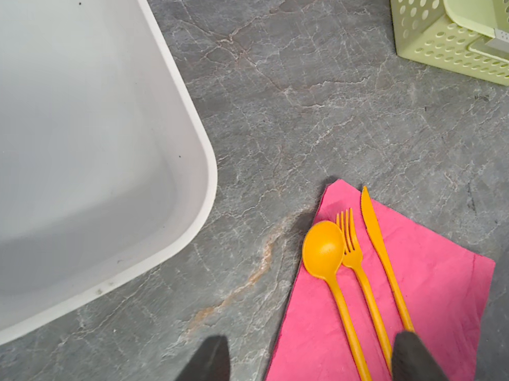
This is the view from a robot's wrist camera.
Where does the white tub at <174, 83> sit, left or right, with respect to the gripper? -> Left for the white tub at <174, 83>.
How far ahead along the tool axis is the white tub at <174, 83> from the TCP? -> Still 0.154 m.
Does the hand have to go higher or lower in its camera image to point at the white tub at <174, 83>? -> Shift up, then it points at the white tub at <174, 83>.
